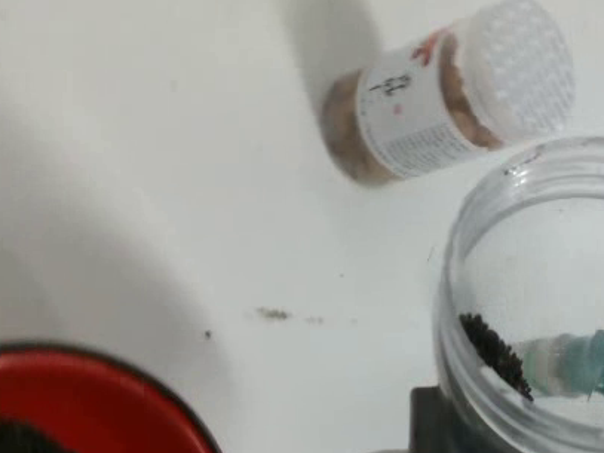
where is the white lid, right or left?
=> right
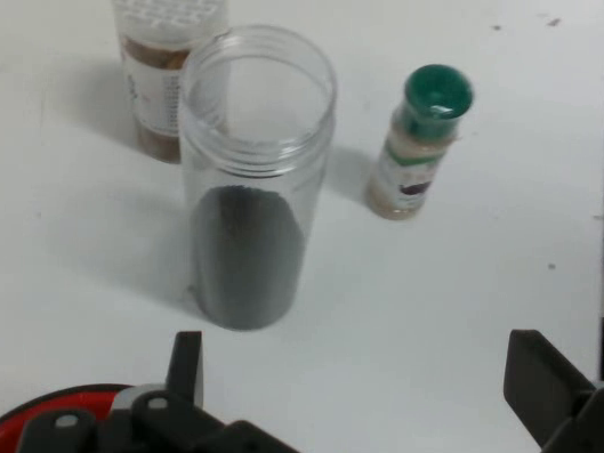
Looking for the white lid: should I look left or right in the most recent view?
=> left
